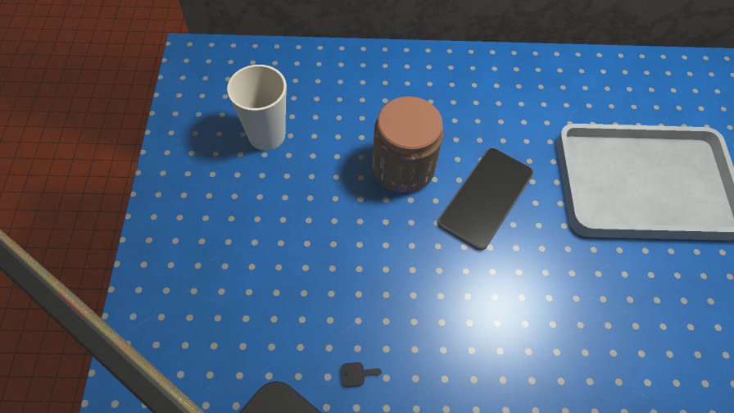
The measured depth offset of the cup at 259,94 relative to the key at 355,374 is 5in.
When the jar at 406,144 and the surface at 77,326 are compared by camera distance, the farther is the jar at 406,144.
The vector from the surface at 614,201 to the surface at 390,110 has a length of 13in.
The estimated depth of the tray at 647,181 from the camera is 33in.
